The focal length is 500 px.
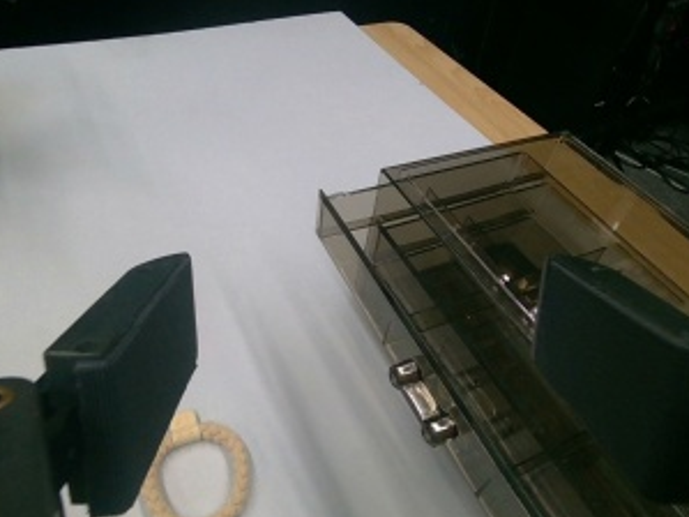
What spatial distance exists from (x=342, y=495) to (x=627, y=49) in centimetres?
171.6

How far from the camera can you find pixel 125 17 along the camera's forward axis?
604 mm

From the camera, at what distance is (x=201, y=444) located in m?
0.260

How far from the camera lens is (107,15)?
59.4 cm

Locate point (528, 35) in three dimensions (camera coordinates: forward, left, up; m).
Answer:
(1.720, -0.629, 0.761)

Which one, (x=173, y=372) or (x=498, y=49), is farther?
(x=498, y=49)

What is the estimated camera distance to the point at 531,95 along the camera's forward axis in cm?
173.7

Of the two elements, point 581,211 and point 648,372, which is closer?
point 648,372

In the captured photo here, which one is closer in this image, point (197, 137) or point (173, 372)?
point (173, 372)

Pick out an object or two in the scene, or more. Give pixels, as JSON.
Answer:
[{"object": "bracelet", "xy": [199, 469]}]

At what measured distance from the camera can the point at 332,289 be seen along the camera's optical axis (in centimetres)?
34.2

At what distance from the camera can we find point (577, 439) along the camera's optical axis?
0.651 ft

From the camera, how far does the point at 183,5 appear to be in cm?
63.2

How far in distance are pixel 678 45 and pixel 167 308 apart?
6.591 ft

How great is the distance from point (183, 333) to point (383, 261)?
0.214 m

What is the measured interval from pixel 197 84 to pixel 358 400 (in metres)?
0.380

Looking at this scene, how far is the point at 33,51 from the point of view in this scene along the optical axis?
52.1 centimetres

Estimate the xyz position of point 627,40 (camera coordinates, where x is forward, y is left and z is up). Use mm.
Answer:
(1477, -826, 636)
